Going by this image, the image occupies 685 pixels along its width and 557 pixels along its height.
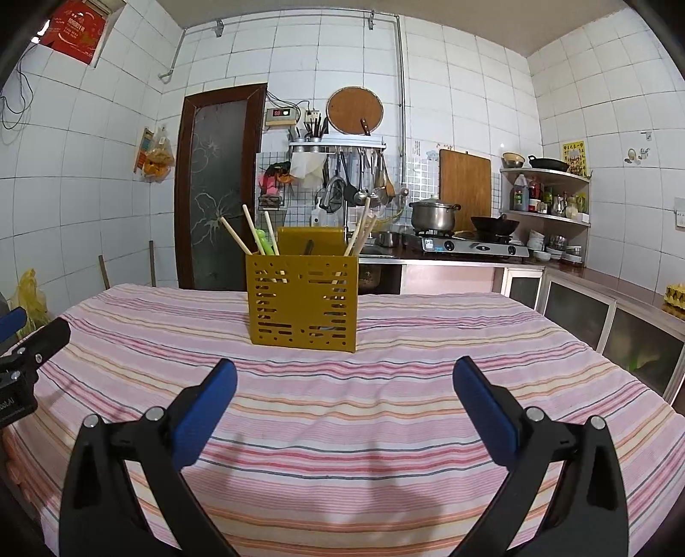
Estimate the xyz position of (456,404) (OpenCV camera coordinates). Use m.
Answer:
(0.115, 0.125, 0.231)

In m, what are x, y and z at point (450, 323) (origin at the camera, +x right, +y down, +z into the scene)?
(0.187, 0.073, 0.433)

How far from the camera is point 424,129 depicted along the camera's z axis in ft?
5.036

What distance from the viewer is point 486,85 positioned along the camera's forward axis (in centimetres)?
145.6

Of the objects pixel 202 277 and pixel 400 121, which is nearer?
pixel 400 121

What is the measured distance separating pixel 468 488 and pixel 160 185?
214.3 centimetres

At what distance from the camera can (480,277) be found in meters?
1.262

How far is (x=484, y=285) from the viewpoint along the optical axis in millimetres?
1280

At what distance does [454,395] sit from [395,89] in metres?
1.904

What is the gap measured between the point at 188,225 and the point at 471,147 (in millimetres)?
2106

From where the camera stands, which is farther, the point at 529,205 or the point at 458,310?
the point at 529,205

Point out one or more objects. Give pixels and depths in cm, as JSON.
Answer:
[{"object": "green utensil", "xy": [262, 240], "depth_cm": 39.3}, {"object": "striped tablecloth", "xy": [343, 411], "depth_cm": 23.0}, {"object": "yellow perforated utensil holder", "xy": [302, 300], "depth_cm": 34.4}]

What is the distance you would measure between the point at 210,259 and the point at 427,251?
1412mm

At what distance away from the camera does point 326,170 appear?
151.2cm

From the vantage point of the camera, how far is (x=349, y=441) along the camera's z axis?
7.52 inches

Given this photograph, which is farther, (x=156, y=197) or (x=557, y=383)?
(x=156, y=197)

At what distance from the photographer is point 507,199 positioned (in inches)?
65.81

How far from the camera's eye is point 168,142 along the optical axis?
137.0cm
